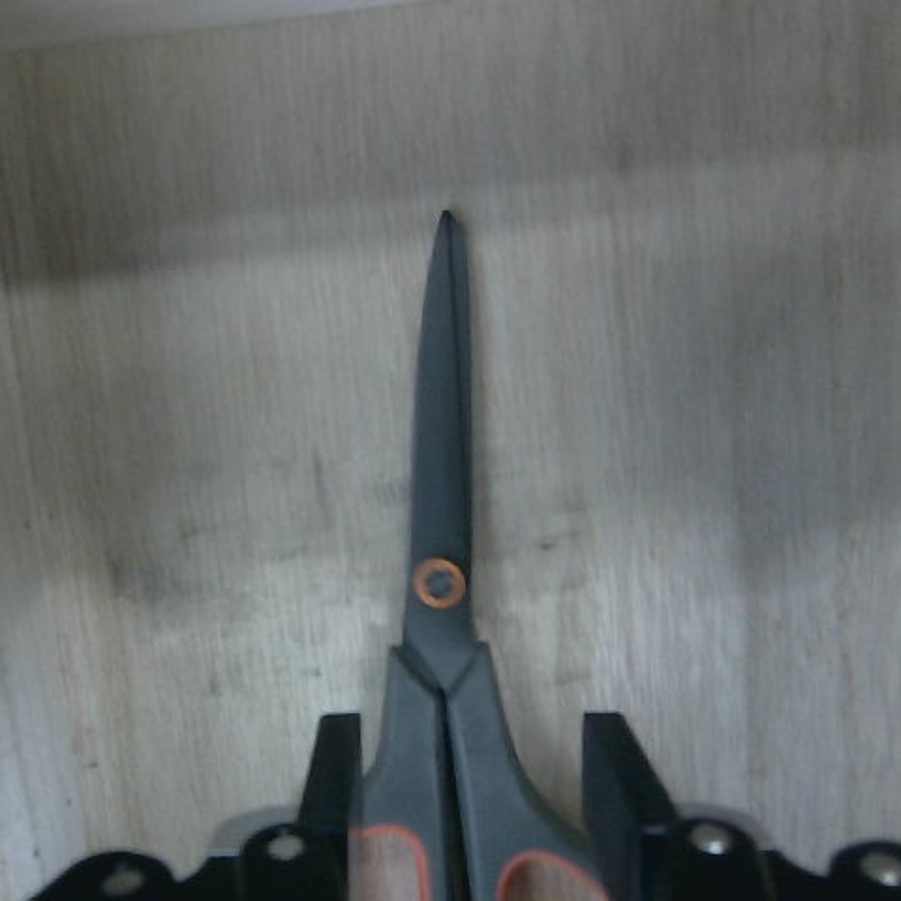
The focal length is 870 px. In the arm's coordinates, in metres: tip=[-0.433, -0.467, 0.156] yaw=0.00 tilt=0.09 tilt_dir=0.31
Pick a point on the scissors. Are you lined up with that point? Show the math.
Scissors: at (449, 798)
Spot straight below the gripper: (449, 710)
Error right in the image ≈ 0.000 m
Error up in the image ≈ -0.020 m
Image right, in the arm's axes = (cos(yaw), sin(yaw)) = (cos(0.00), sin(0.00)) = (1.000, 0.000)
Image up, in the arm's axes = (-sin(yaw), cos(yaw)) = (0.000, 1.000)
Move = error right × image right + error up × image up = 0.000 × (1.000, 0.000) + (-0.020) × (0.000, 1.000) = (0.000, -0.020) m
New position = tip + move = (-0.433, -0.467) + (0.000, -0.020) = (-0.433, -0.487) m
Distance to move = √(0.000² + (-0.020)²) = 0.02000 m
Lined up (within 0.02 m)? 0.02000 ≥ 0.02, so no
